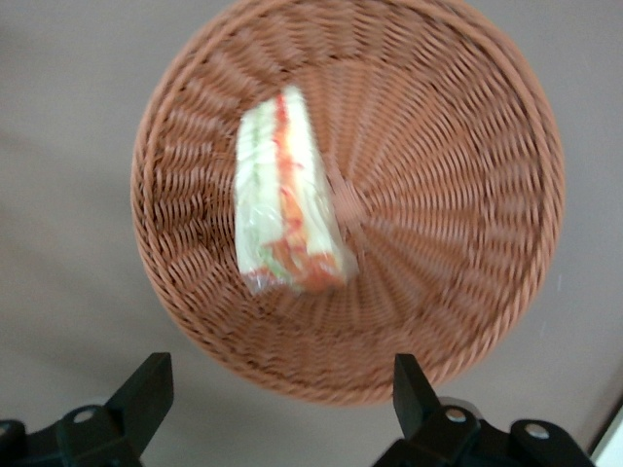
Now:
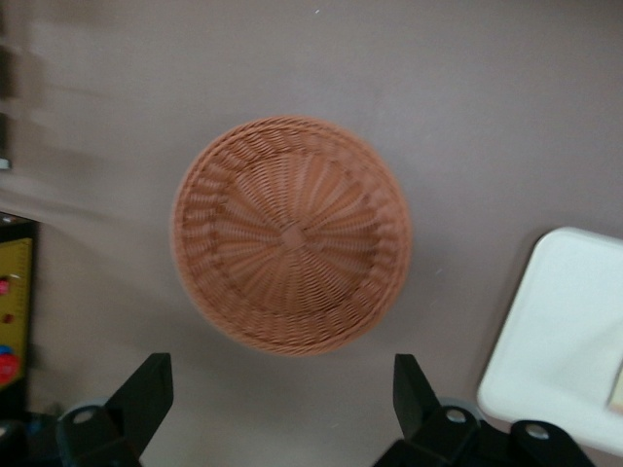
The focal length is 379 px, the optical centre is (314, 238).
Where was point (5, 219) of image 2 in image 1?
out of view
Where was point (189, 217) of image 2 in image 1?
[166, 148]
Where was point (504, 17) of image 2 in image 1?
out of view
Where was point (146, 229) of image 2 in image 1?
[87, 168]
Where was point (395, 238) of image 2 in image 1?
[532, 223]
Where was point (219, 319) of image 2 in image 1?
[205, 335]
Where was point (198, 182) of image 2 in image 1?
[190, 85]
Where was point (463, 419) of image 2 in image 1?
on the gripper
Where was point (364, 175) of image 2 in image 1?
[487, 109]
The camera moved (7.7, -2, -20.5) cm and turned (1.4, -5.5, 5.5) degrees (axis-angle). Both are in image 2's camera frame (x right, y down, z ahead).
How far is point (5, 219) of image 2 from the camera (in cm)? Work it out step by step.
Same point in image 1: out of view, so can't triangulate
Depth by eye ~ 52.9 cm
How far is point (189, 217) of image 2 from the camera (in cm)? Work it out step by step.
Same point in image 1: (166, 148)
Lens distortion: small
With the camera's turn undone = (166, 148) rotated by (-1.4, 5.5, -5.5) degrees = (200, 173)
Shift in y = 173 - 217 = -44 px
Pixels from centre = 173 - 238 = -65 px
Depth = (focal length * move down - pixels from centre * move ahead) / shift = (379 * (-2) - (-65) * (-20.5)) / (-44) = (-758 - 1332.5) / (-44) = -2090.5 / (-44) = 47.5 cm
